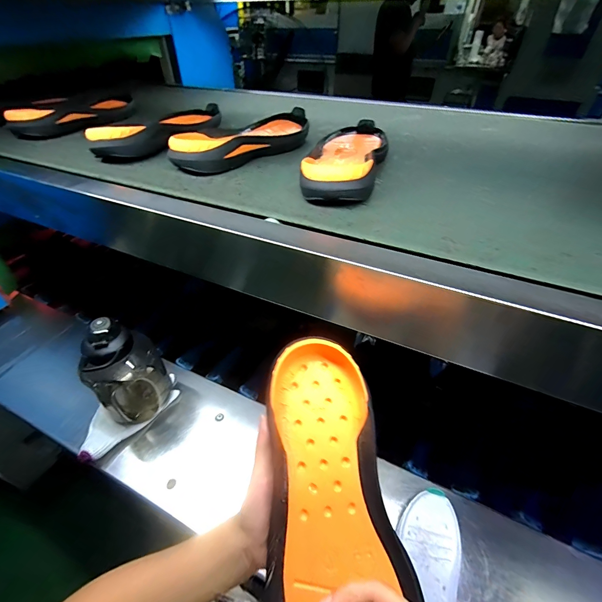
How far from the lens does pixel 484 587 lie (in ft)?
1.482

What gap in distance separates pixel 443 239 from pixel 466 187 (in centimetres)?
16.0

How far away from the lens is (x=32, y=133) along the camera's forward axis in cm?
65.6

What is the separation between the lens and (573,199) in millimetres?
447

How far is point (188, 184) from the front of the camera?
48.5cm

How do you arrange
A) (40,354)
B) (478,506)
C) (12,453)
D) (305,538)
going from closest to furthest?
(305,538), (478,506), (40,354), (12,453)

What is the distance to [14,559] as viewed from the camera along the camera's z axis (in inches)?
40.37

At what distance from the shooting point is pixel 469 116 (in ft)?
2.546

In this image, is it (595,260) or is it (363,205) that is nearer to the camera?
(595,260)

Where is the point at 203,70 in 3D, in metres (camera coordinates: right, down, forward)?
(-0.371, -0.873, 1.202)

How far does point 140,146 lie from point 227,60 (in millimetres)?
960

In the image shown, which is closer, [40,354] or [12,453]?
[40,354]

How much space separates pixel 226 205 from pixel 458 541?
589 mm

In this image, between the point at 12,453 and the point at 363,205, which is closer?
the point at 363,205

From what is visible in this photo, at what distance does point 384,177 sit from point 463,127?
1.279ft

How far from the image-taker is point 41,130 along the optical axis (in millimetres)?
657

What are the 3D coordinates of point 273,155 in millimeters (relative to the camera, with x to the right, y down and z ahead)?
(-49, -260, 568)

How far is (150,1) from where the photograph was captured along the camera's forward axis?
0.887m

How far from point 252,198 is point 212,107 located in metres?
0.413

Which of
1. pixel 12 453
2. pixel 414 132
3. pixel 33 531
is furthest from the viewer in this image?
pixel 33 531

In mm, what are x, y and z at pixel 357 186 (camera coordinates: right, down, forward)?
(71, -144, 401)

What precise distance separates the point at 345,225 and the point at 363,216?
0.035 metres

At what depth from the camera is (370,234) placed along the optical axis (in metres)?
0.375
